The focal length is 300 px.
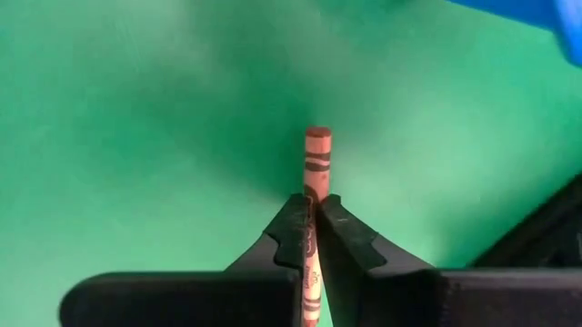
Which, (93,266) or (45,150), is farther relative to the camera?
(93,266)

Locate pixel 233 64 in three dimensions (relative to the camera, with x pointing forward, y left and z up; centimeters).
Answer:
(9.4, 1.8, 3.1)

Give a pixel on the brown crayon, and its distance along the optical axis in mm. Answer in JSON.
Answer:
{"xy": [316, 168], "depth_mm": 101}

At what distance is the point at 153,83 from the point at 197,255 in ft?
0.234

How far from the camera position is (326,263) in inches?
3.48

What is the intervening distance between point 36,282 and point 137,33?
0.363 ft

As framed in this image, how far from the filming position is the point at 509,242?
0.136 m

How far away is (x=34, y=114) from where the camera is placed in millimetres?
94

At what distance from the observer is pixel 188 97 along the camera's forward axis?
0.318ft

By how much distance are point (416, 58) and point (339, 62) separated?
0.087ft

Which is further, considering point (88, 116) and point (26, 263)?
point (26, 263)

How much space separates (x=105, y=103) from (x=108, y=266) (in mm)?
69

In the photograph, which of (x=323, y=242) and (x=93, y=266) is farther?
(x=93, y=266)

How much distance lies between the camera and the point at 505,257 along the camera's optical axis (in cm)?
13.5

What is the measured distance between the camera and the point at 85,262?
0.119 m

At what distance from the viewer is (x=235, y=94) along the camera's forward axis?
0.098 m

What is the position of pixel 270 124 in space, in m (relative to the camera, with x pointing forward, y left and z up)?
(0.104, 0.006, 0.013)

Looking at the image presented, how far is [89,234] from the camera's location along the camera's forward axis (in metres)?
0.114
